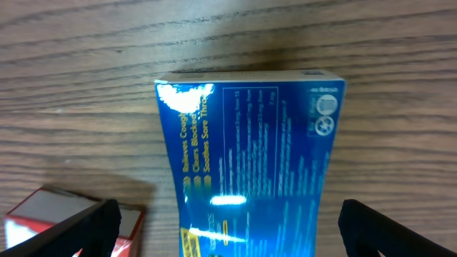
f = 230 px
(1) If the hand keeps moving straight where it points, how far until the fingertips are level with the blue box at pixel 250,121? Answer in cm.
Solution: 2.2 centimeters
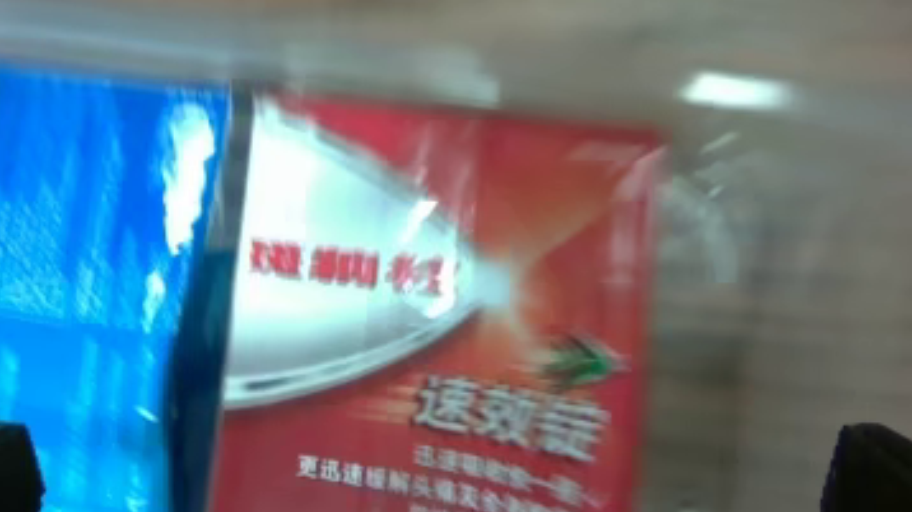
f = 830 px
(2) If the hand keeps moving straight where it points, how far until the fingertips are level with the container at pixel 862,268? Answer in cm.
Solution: 9.3 centimeters
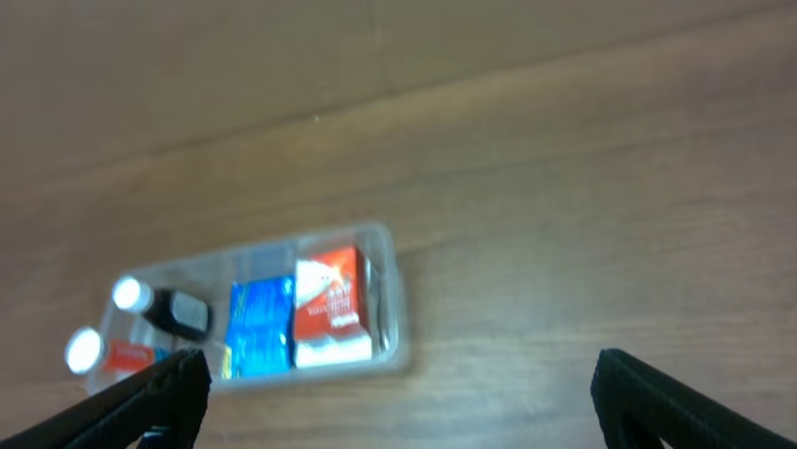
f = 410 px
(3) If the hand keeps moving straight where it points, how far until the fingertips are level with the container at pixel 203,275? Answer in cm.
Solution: 32.2 centimeters
